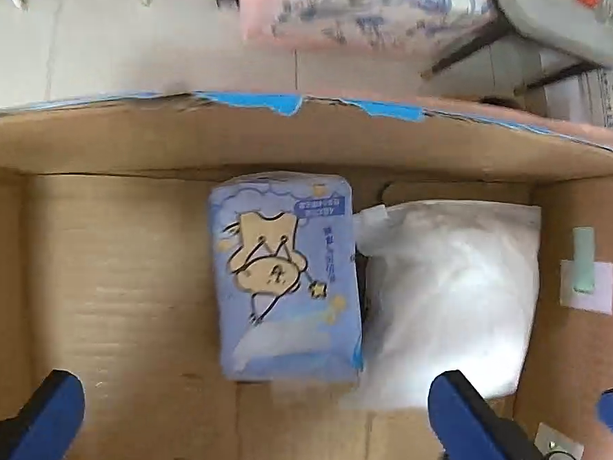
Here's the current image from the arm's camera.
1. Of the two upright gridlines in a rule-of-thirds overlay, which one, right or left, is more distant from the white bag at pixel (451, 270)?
Left
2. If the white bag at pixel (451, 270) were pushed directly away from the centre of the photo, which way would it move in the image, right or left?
Right
